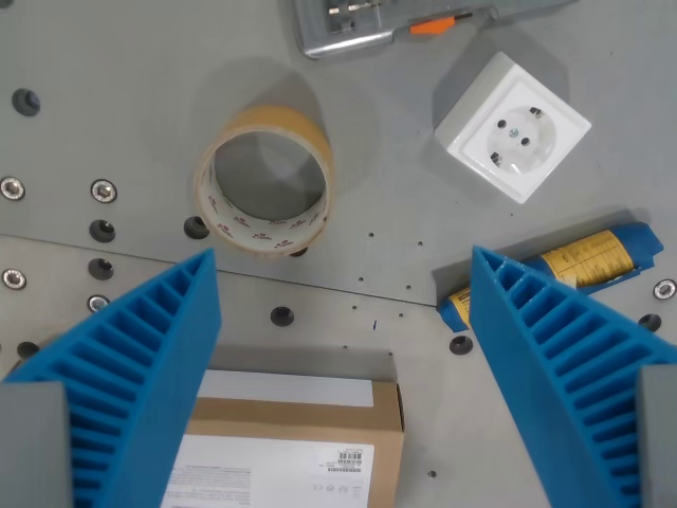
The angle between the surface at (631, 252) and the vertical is 54 degrees.
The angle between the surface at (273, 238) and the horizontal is 90 degrees.
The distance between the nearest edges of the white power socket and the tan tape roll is 2.6 inches.
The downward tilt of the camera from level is 64 degrees.
